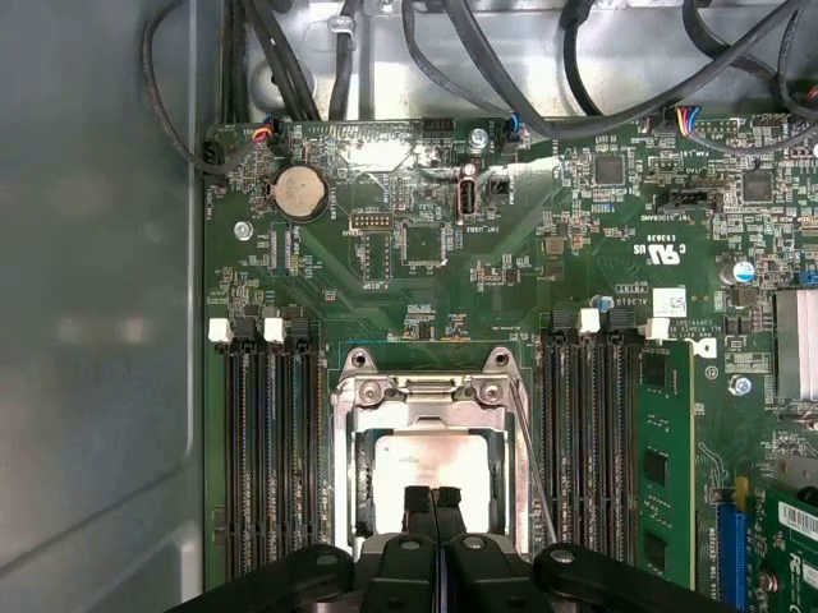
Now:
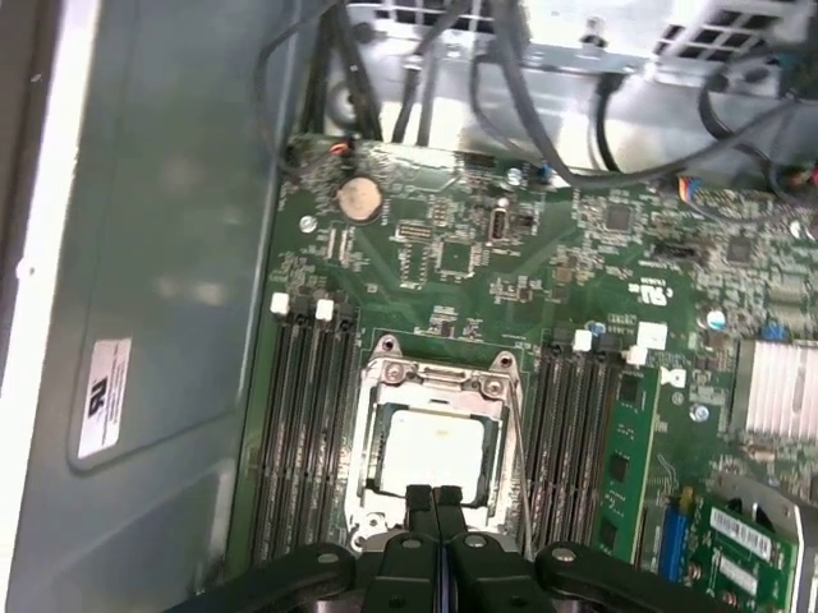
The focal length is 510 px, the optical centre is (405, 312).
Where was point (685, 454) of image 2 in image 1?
[730, 436]
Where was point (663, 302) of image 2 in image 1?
[677, 260]
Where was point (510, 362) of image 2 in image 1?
[507, 358]
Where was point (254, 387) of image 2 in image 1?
[208, 433]
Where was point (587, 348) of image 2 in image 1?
[595, 328]
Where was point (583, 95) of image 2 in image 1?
[546, 33]
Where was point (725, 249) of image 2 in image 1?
[740, 188]
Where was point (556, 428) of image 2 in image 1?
[573, 429]
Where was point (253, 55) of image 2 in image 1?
[133, 30]
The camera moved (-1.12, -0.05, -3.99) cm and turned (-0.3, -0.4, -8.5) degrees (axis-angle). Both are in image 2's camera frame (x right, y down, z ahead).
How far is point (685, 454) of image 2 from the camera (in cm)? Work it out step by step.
In image 1: (730, 436)
Lens distortion: small
With the camera's turn undone = (730, 436) rotated by (0.3, 0.4, 8.5) degrees = (713, 481)
Disparity in x = 713 − 685 = 28 px
Pixels from centre = 713 − 405 = 308 px
Depth = (focal length × move right − pixels from centre × move ahead) ÷ disparity = (510 × (-1.12) − 308 × (-3.99)) ÷ 28 = (-571.2 − (-1228.92)) ÷ 28 = 657.72 ÷ 28 = 23.5 cm
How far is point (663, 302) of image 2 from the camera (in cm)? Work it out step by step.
In image 1: (677, 260)
Lens distortion: small
With the camera's turn undone = (677, 260) rotated by (0.3, 0.4, 8.5) degrees = (687, 298)
Disparity in x = 687 − 663 = 24 px
Pixels from centre = 687 − 405 = 282 px
Depth = (focal length × move right − pixels from centre × move ahead) ÷ disparity = (510 × (-1.12) − 282 × (-3.99)) ÷ 24 = (-571.2 − (-1125.18)) ÷ 24 = 553.98 ÷ 24 = 23.1 cm
